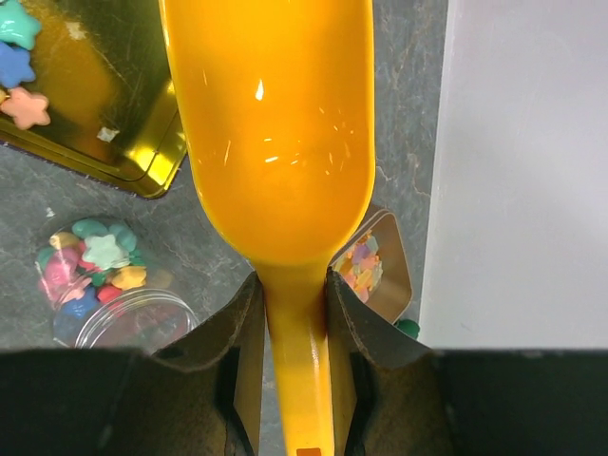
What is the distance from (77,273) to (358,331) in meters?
0.22

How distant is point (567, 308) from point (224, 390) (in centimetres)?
58.4

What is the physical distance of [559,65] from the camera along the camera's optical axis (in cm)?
40.6

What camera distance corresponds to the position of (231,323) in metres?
0.09

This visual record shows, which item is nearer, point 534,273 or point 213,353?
point 213,353

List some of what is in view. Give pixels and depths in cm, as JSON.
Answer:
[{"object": "orange-yellow scoop", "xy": [271, 132], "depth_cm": 11.7}]

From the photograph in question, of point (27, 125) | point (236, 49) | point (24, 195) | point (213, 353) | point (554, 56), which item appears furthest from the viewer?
point (554, 56)

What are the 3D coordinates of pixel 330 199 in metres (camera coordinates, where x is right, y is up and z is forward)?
(0.009, 0.010, 0.122)

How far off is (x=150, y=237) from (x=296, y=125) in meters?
0.23

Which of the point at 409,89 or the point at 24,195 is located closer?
the point at 24,195

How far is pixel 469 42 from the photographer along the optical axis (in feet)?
1.52

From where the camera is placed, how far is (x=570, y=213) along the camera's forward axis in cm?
45.4

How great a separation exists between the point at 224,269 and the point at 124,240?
11.5 centimetres

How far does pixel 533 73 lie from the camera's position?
0.43m

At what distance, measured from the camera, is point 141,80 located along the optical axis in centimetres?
25.9

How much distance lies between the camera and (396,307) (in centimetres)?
52.9

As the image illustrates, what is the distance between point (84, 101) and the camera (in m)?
0.24

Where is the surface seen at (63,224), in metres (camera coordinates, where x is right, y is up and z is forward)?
(-0.172, 0.003, 0.264)
